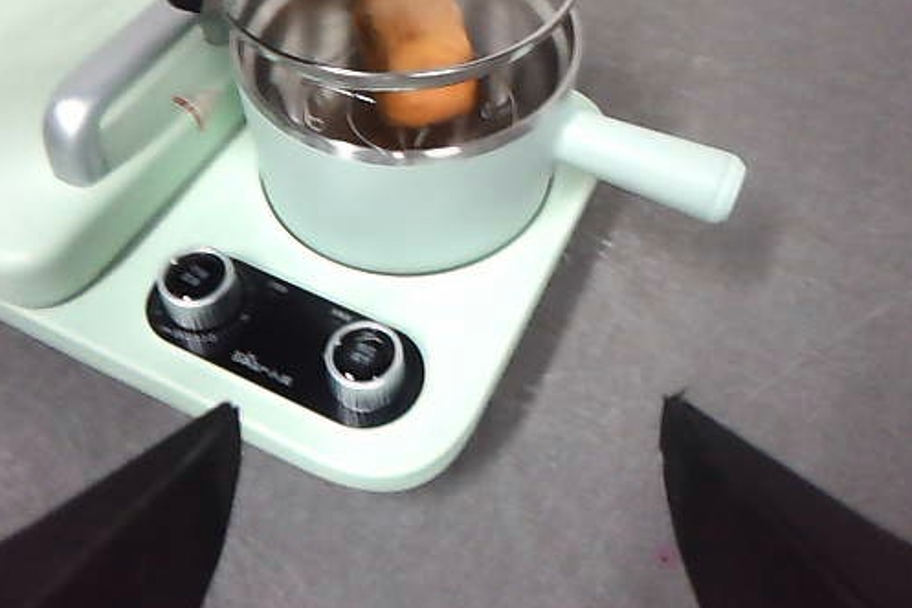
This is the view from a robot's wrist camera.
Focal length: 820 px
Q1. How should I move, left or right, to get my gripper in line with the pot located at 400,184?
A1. Left.

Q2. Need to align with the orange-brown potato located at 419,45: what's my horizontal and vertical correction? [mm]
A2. 14 millimeters to the left / 16 millimeters up.

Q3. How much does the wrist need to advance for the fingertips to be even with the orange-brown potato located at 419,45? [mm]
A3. 265 millimeters.

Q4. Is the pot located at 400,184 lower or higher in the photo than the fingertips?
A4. Higher.

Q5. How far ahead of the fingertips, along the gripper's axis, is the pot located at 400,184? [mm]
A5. 219 millimeters.

